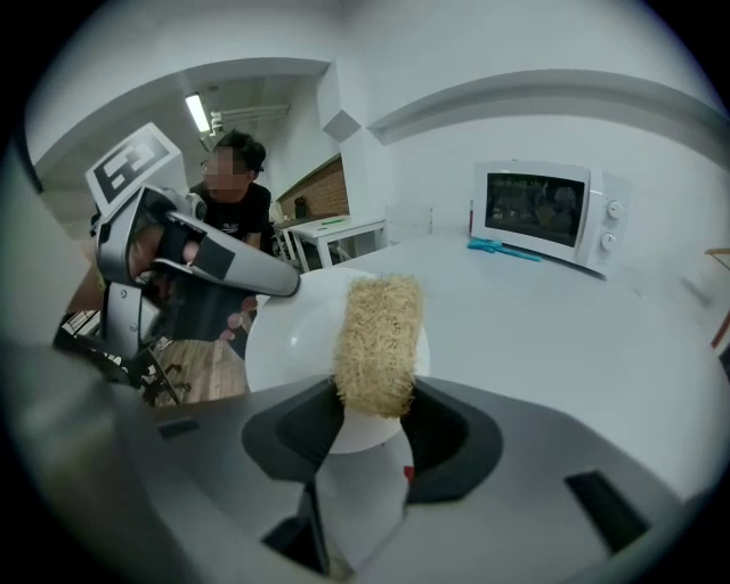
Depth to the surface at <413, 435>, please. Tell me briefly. 3.3 inches, roughly.
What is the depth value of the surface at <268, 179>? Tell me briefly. 159.0 inches from the camera.
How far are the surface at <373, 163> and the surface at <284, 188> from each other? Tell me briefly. The distance is about 122.8 inches.
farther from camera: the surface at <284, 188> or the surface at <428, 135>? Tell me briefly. The surface at <284, 188>, I'd say.
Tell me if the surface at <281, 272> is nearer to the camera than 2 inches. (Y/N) N.
